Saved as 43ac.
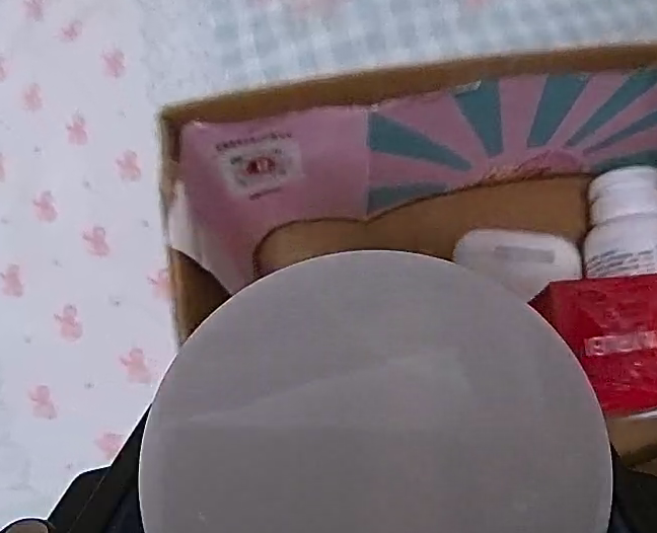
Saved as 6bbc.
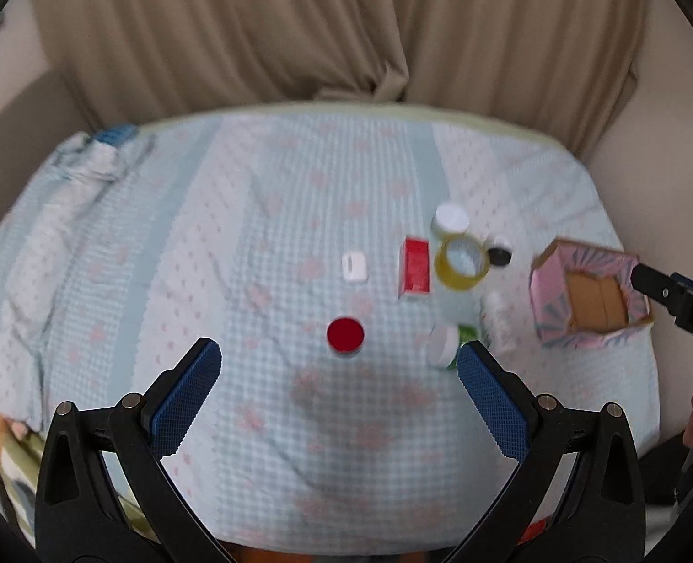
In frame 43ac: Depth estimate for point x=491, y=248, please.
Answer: 26.4 centimetres
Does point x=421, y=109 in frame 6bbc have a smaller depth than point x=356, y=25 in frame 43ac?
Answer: No
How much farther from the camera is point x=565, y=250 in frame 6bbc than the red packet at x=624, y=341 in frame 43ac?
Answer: 26.0 centimetres
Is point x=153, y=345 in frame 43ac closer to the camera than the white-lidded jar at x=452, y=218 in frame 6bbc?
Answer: Yes
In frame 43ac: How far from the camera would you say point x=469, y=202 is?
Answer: 27.6 centimetres
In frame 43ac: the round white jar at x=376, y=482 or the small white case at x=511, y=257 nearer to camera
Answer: The round white jar
